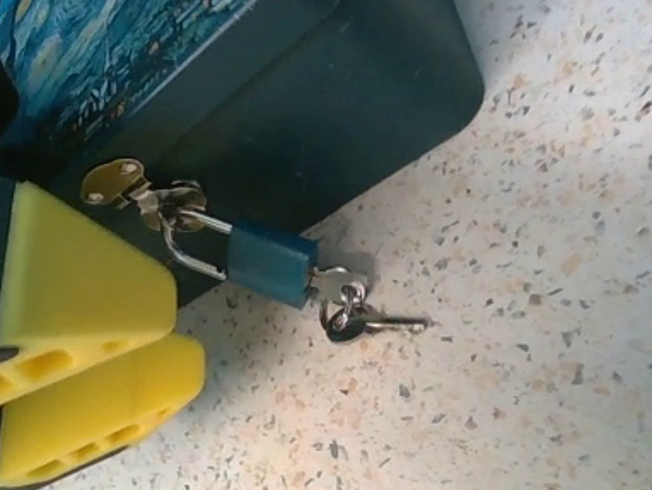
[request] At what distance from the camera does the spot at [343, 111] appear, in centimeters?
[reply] In camera coordinates, the spot at [343, 111] has a depth of 17.5 cm.
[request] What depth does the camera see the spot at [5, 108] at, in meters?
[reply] The depth of the spot at [5, 108] is 0.208 m.
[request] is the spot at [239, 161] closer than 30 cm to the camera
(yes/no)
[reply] Yes
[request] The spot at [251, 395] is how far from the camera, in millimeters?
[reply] The spot at [251, 395] is at a depth of 209 mm.
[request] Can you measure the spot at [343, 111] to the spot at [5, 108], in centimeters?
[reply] The segment joining the spot at [343, 111] and the spot at [5, 108] has a length of 11.1 cm.
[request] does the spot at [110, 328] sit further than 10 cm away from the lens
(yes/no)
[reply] Yes
